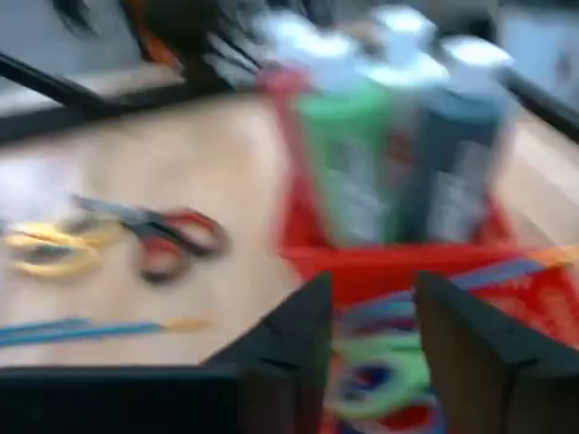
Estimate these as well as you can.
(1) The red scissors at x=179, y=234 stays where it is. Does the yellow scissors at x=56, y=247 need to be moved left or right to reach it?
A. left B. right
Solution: B. right
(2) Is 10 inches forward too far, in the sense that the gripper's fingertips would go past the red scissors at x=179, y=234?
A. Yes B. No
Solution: A. Yes
